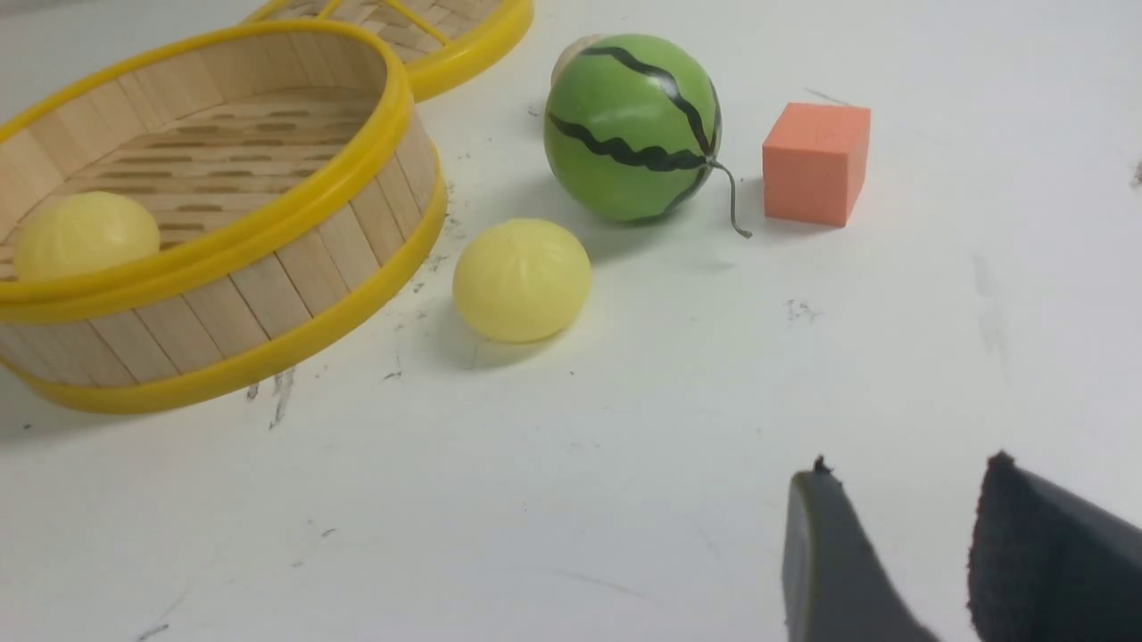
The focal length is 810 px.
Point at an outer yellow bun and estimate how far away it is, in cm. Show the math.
Pixel: (521, 282)
Edge pixels: (454, 276), (590, 285)
Apparent span = sqrt((590 - 454)^2 + (285 - 276)^2) = 136 px
True span: about 5.4 cm
Depth = focal length * true span / apparent span = 810 * 5.4 / 136 = 32.2 cm
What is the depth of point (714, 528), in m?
0.26
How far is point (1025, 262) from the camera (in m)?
0.31
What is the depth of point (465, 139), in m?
0.46
